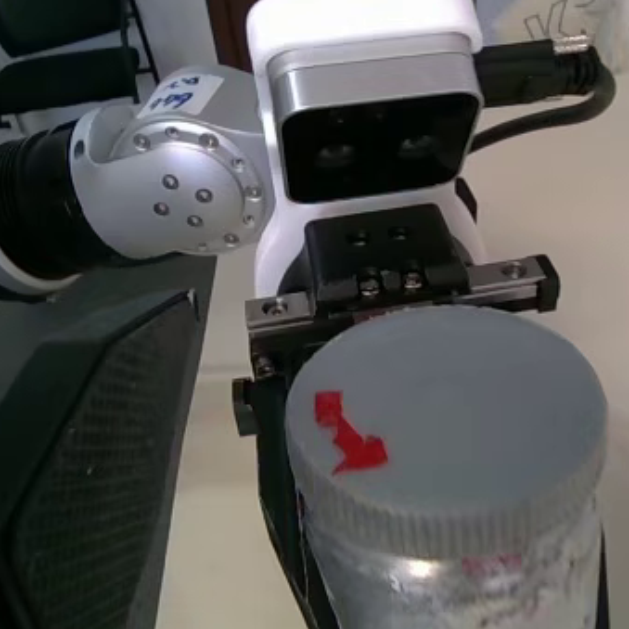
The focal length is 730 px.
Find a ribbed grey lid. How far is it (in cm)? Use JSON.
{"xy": [483, 403], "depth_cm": 9.1}
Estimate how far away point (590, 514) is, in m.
0.091
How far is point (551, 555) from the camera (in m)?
0.085
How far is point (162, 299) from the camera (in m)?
0.090
